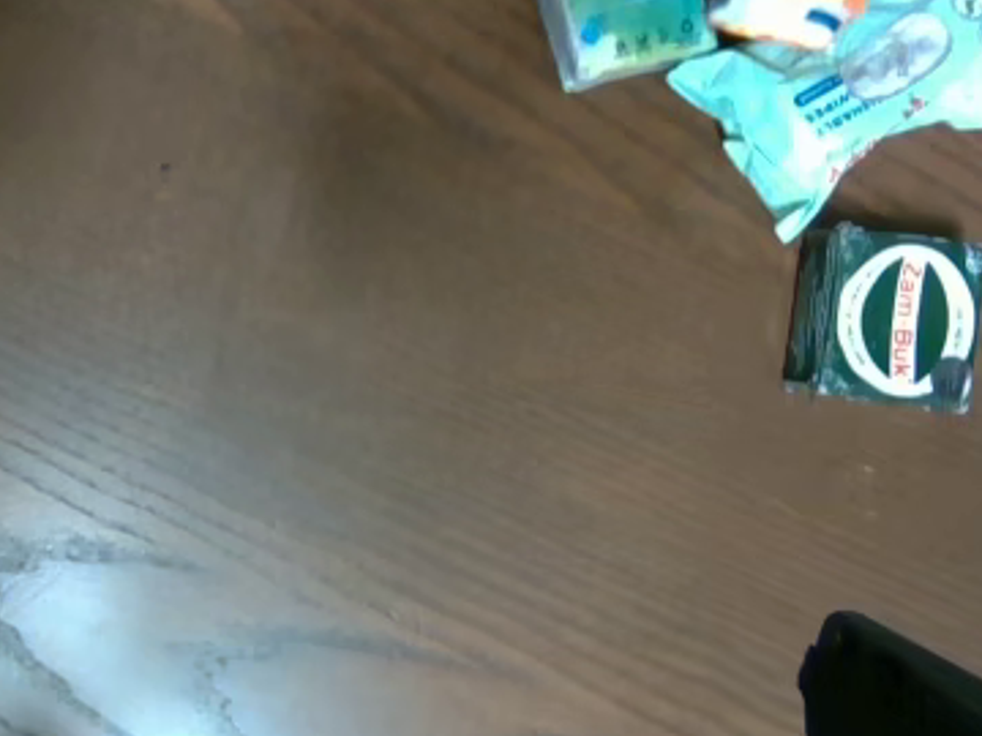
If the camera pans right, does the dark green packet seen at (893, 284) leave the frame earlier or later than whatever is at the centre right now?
later
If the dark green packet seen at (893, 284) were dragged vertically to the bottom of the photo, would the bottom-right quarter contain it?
yes
